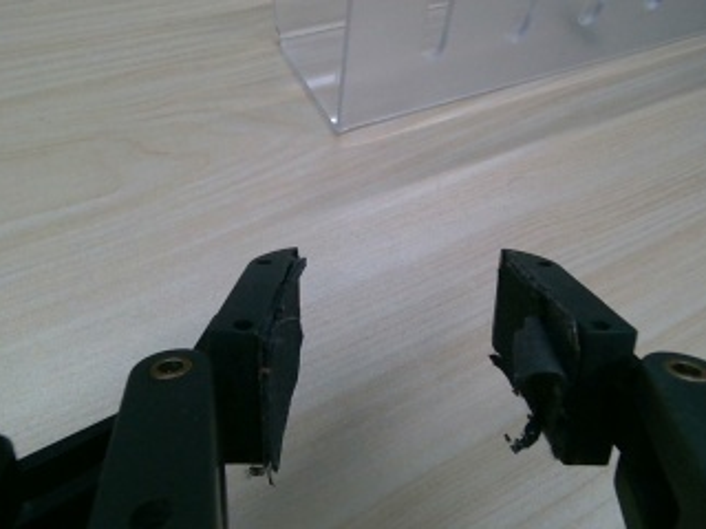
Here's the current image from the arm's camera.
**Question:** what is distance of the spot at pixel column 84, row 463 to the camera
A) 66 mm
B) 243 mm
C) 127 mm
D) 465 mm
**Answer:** A

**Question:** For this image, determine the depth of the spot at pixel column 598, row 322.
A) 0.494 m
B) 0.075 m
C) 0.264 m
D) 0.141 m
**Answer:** B

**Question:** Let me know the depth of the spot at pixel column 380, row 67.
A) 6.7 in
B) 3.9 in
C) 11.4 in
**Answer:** A

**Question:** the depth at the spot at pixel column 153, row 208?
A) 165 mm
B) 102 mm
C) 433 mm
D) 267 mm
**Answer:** A

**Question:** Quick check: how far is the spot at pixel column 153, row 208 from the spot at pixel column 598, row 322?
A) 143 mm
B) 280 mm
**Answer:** A

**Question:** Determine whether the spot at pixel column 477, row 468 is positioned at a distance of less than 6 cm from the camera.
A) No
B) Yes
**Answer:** A

